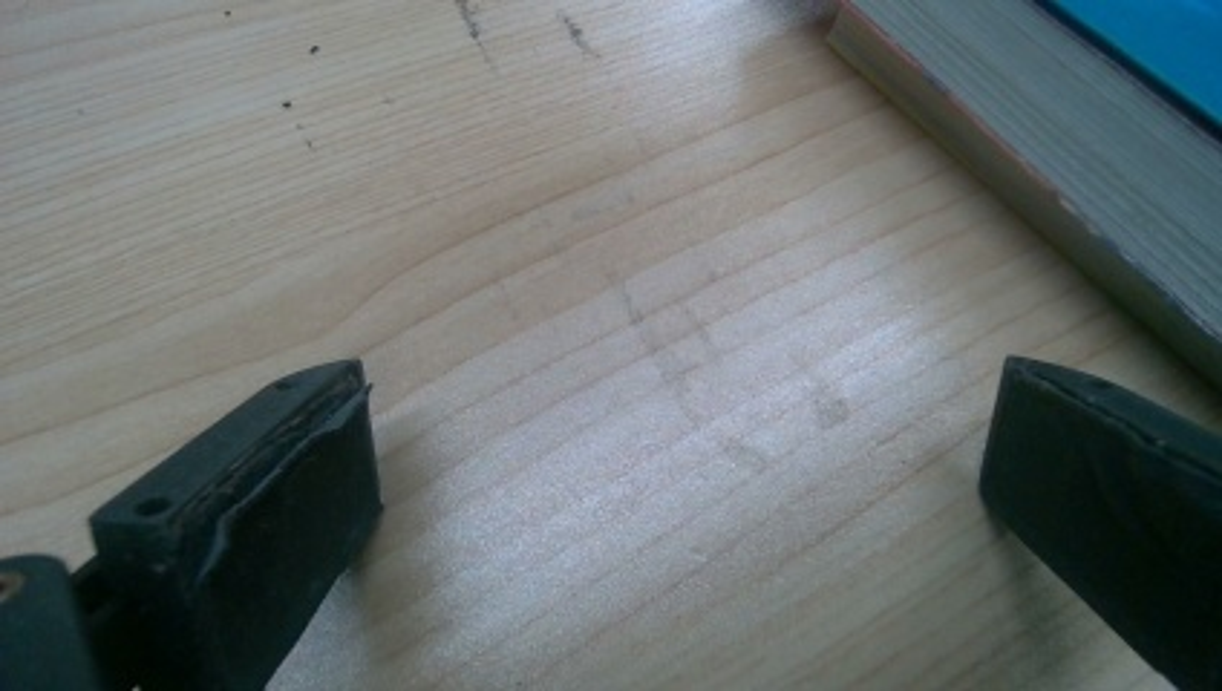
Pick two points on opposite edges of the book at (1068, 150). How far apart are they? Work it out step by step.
Real span ≈ 3.1 cm
Opposite edges: (1017, 210), (1135, 75)
Span in the image = √((1135 − 1017)² + (210 − 75)²) = 179 px
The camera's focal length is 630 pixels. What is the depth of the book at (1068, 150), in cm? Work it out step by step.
Distance = focal length × real span / span in the image = 630 × 3.1 / 179 = 10.9 cm
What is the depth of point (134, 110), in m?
0.135
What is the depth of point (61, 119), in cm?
13.4
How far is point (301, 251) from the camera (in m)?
0.118
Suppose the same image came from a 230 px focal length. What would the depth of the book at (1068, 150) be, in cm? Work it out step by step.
Distance = focal length × real span / span in the image = 230 × 3.1 / 179 = 4.0 cm
